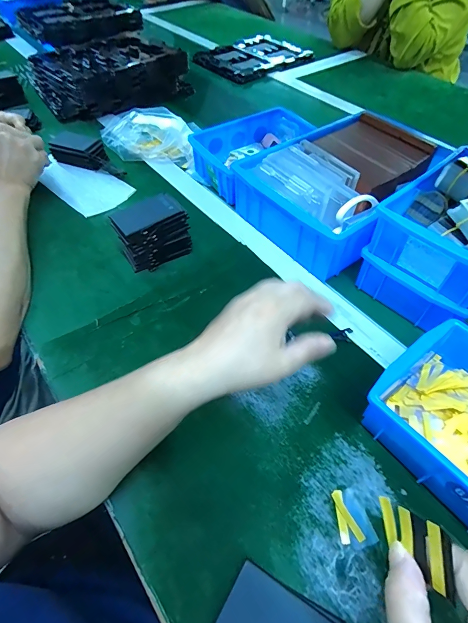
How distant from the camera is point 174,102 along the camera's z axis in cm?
83.1

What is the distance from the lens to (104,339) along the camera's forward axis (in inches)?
15.75

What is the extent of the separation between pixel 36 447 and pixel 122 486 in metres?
0.087

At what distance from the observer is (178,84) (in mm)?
807

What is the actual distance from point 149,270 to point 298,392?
0.835 feet

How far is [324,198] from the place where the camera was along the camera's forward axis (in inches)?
17.98

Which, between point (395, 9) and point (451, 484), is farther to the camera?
point (395, 9)

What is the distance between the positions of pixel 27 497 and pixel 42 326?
0.681 ft

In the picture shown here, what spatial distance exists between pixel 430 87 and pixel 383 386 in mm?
903

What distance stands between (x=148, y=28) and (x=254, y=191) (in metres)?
1.232

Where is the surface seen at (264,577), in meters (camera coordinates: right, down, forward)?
(0.023, 0.200, 0.261)

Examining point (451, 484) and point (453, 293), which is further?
point (453, 293)

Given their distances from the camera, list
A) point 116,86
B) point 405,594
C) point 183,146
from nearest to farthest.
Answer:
point 405,594 < point 183,146 < point 116,86

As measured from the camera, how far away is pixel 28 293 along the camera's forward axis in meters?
0.424

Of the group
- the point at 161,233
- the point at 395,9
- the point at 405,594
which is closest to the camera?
the point at 405,594

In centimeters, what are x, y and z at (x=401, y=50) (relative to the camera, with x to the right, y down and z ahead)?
(44.3, -69.0, 91.8)

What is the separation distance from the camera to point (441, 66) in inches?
42.17

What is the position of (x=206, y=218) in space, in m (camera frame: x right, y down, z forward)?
(-0.045, -0.149, 0.558)

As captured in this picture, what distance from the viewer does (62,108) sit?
73.1 centimetres

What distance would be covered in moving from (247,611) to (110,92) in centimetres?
88.7

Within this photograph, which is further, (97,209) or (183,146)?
(183,146)

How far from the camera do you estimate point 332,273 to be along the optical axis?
1.515 feet

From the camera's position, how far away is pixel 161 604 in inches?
10.19
